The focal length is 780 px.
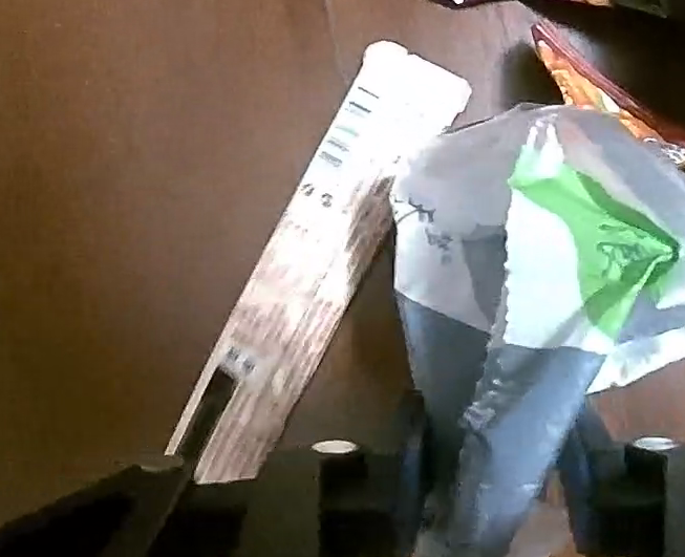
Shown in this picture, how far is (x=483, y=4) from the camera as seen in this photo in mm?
201

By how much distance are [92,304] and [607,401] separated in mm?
149

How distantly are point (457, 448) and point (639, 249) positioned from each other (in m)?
0.040

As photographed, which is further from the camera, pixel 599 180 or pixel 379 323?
pixel 379 323

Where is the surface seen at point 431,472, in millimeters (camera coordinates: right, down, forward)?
(13, 30, 117)

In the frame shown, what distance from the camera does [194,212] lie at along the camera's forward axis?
217mm

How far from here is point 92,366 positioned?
224mm

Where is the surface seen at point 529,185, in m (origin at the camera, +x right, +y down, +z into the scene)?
(0.025, -0.013, 0.104)

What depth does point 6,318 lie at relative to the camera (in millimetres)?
228

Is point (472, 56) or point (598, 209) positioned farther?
point (472, 56)

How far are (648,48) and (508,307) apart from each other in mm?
130

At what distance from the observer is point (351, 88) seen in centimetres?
20.7

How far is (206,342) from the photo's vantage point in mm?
219

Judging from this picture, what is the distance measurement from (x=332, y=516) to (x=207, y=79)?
152 mm

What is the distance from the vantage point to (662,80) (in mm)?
194

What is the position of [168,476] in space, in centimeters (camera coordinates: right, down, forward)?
(-2.3, 2.5, 9.7)

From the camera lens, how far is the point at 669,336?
110mm

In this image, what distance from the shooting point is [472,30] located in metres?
0.202

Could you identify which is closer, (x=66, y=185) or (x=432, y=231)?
(x=432, y=231)

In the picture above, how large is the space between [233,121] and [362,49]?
0.041 metres
